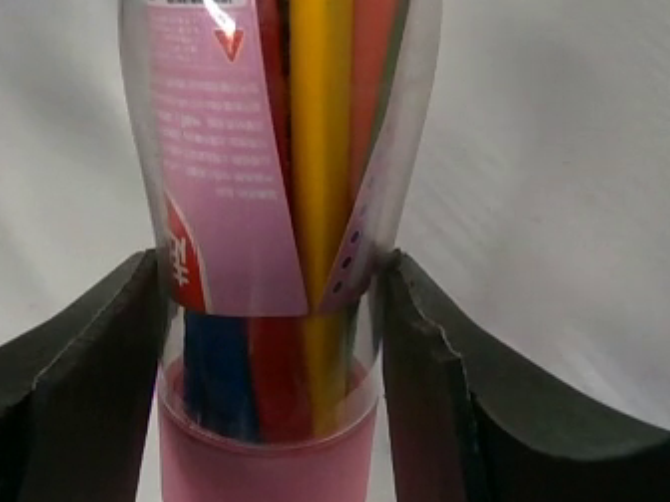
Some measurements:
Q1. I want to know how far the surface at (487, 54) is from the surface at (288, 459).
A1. 13.8 centimeters.

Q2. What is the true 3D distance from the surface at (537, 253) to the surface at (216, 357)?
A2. 12.2 centimeters.

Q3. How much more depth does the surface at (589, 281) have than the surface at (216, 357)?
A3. 8.7 centimeters.

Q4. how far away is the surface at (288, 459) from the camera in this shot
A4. 13.4 centimeters.

